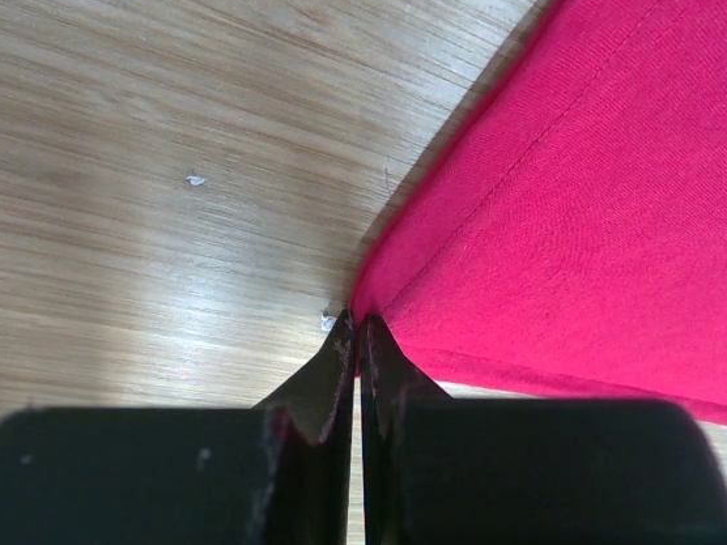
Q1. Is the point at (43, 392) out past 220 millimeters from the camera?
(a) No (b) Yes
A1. (a) No

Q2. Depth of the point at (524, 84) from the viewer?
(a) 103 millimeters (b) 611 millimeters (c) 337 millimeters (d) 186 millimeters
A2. (a) 103 millimeters

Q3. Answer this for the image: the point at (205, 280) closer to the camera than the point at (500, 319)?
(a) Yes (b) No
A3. (a) Yes

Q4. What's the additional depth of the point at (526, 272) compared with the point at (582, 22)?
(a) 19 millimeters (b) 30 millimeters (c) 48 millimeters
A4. (c) 48 millimeters

